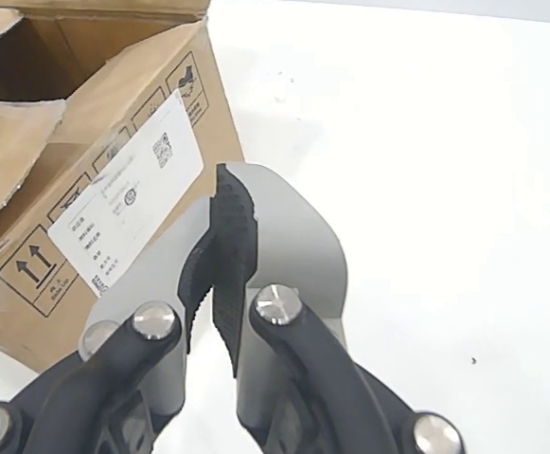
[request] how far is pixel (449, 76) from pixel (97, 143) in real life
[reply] Approximately 0.368 m.
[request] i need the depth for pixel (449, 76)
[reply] Approximately 0.467 m.
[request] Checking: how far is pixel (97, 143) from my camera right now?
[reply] Approximately 0.243 m.
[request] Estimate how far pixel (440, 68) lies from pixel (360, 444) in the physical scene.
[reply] Approximately 0.475 m.
